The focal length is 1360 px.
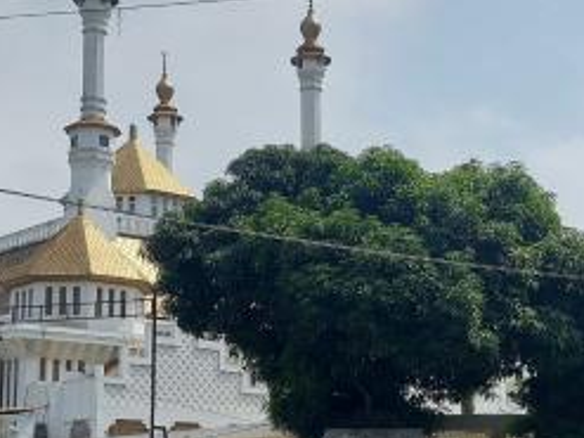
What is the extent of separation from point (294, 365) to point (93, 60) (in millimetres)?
47844

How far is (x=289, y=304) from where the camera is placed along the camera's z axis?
28338 mm

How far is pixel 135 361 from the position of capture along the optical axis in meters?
55.4

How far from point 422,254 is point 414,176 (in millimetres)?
3686

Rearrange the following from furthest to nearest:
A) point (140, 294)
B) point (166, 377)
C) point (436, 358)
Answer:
point (140, 294) → point (166, 377) → point (436, 358)

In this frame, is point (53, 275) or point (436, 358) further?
point (53, 275)

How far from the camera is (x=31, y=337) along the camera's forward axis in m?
58.2

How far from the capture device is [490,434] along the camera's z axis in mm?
35253

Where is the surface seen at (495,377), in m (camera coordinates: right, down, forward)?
(4.52, 3.53, 30.37)

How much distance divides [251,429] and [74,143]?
37.1 metres

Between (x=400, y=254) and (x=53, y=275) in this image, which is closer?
(x=400, y=254)

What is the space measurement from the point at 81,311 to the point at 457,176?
110 ft

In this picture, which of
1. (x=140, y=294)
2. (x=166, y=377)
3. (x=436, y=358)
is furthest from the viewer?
(x=140, y=294)

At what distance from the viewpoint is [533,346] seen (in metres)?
29.7

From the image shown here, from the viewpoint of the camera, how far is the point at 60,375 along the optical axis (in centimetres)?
5952

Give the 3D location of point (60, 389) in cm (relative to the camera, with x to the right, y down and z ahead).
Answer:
(-942, 691, 5485)

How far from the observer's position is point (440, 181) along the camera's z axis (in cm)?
3184

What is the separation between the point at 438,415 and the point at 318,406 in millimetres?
3195

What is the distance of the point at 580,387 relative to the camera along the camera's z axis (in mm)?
30358

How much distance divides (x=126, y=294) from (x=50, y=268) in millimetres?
3743

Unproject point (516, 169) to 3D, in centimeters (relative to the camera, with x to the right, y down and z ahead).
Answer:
(543, -119, 3330)

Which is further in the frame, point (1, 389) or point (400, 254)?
point (1, 389)

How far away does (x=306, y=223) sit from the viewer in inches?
1135
